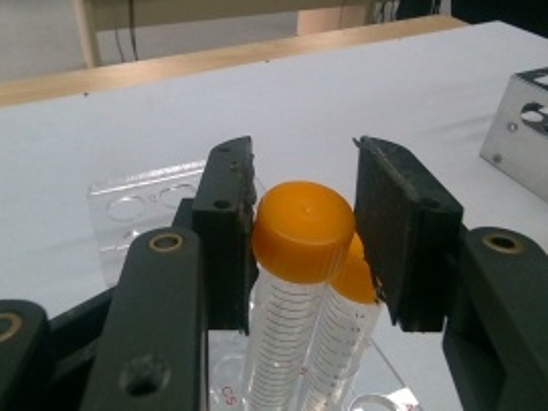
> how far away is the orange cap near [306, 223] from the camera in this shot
9.4 centimetres
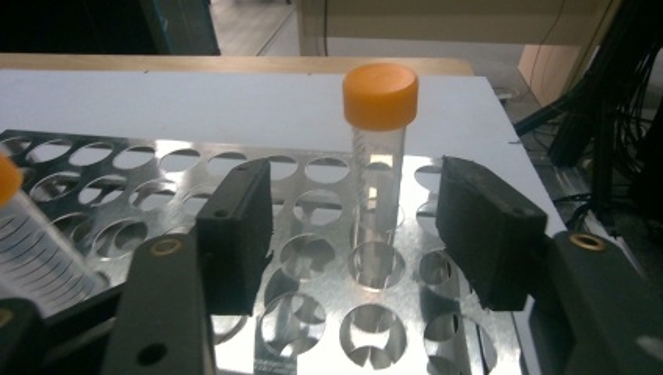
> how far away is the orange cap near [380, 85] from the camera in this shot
9.1 centimetres
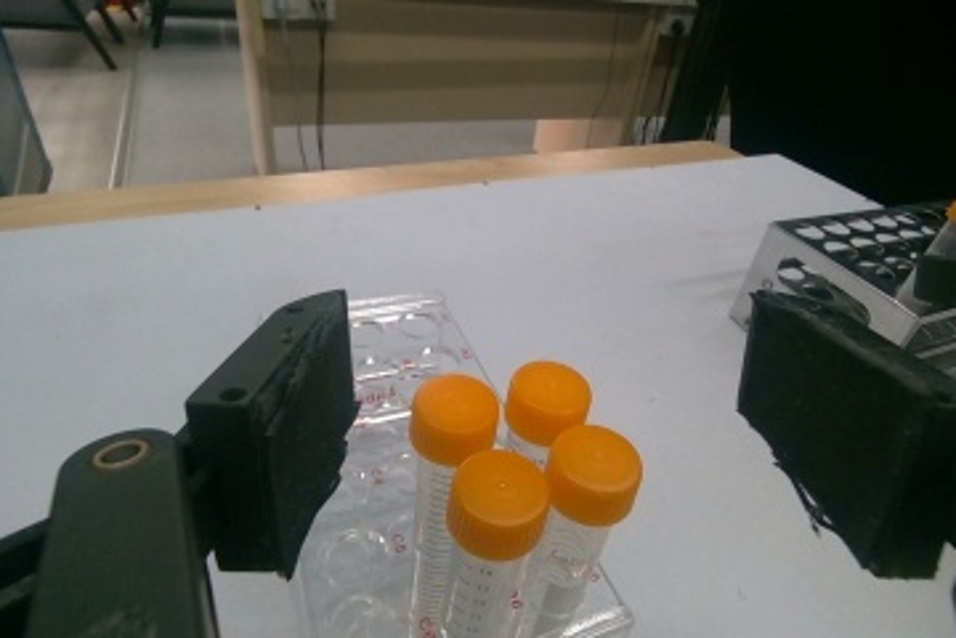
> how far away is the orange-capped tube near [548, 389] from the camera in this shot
14.3 centimetres
